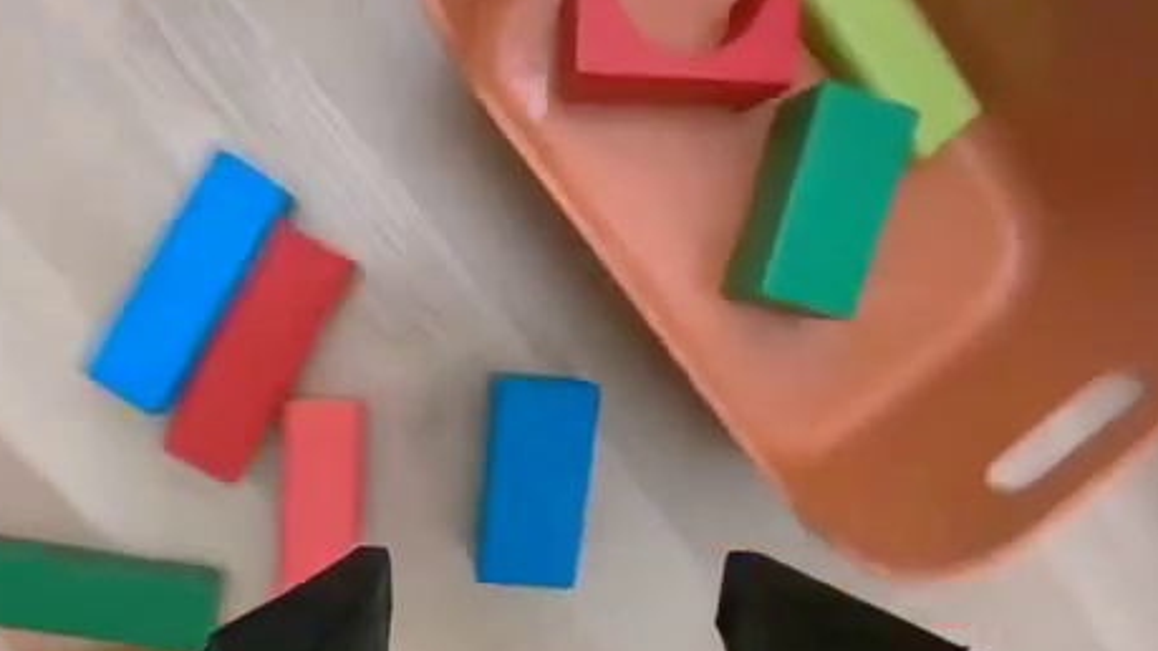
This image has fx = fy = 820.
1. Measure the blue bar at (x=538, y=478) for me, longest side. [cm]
Roughly 6.3 centimeters.
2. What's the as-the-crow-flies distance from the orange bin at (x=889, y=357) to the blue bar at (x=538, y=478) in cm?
Roughly 12.5 centimeters.
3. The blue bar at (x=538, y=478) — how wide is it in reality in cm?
Roughly 3.3 centimeters.
